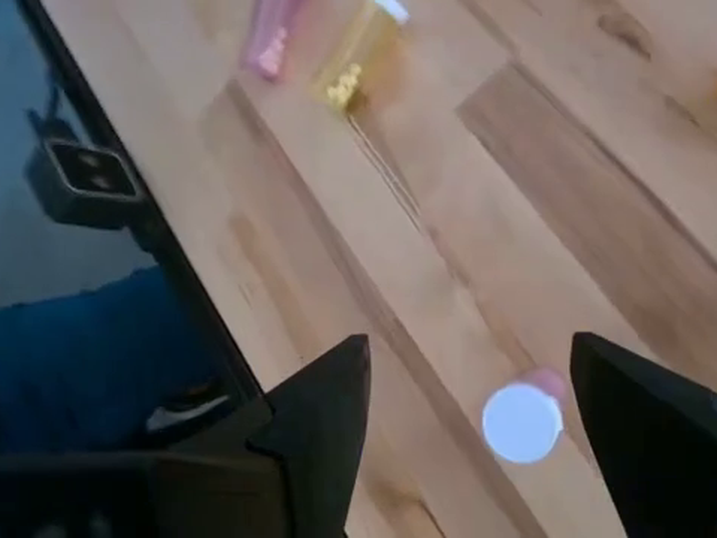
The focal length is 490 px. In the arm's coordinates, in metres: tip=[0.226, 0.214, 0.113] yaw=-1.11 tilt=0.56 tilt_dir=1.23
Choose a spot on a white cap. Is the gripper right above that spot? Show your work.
White cap: at (520, 411)
Spot straight below the gripper: (562, 317)
Gap right in the picture ~ -0.005 m
Gap up in the picture ~ -0.029 m
Picture right, in the arm's axes = (cos(yaw), sin(yaw)) = (cos(-1.11), sin(-1.11)) = (0.445, -0.896)
Picture up, in the arm's axes = (-sin(yaw), cos(yaw)) = (0.896, 0.445)
Move = gap right * picture right + gap up * picture up = -0.005 * (0.445, -0.896) + (-0.029) * (0.896, 0.445) = (-0.028, -0.008) m
New position = tip + move = (0.226, 0.214) + (-0.028, -0.008) = (0.198, 0.206) m
Distance to move = sqrt((-0.028)**2 + (-0.008)**2) = 0.029 m
Lined up (within 0.02 m)? 0.029 >= 0.02, so no
